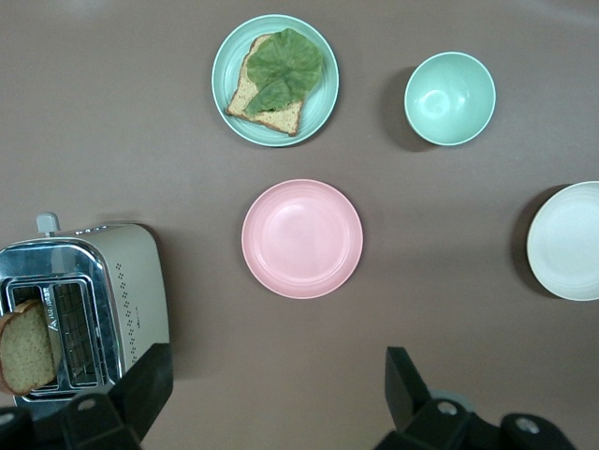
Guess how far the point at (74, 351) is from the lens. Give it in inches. 19.1 in
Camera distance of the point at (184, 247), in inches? 24.6 in
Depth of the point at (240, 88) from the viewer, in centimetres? 56.9 cm
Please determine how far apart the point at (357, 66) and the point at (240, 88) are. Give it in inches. 7.6 in
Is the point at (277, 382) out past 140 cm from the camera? no
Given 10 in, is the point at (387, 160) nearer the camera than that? no
